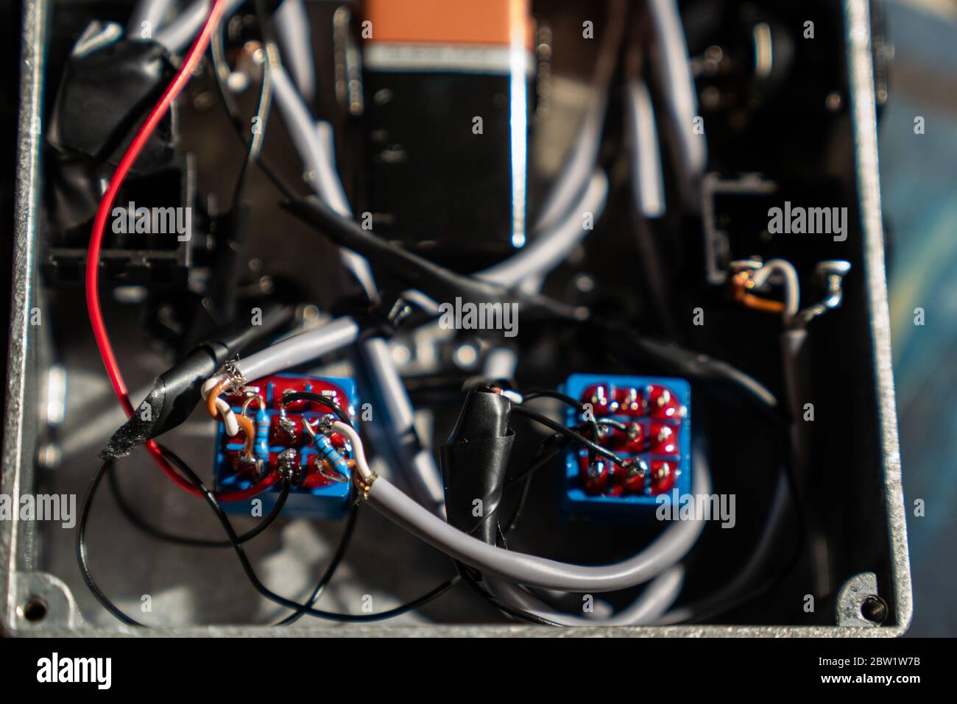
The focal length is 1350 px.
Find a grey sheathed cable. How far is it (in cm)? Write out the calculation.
Location: (534, 563)
Edges: (370, 503), (678, 560)
Size in the image = √((678 − 370)² + (560 − 503)²) = 313 px
Actual size ≈ 4.3 cm
Distance from the camera = focal length × actual size ÷ size in the image = 1350 × 4.3 ÷ 313 = 18.5 cm
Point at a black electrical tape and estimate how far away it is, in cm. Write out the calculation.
Location: (188, 382)
Edges: (101, 456), (285, 305)
Size in the image = √((285 − 101)² + (456 − 305)²) = 238 px
Actual size ≈ 3.3 cm
Distance from the camera = focal length × actual size ÷ size in the image = 1350 × 3.3 ÷ 238 = 18.7 cm
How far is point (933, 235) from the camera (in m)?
0.248
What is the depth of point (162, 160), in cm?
20.3
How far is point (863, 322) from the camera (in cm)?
20.3
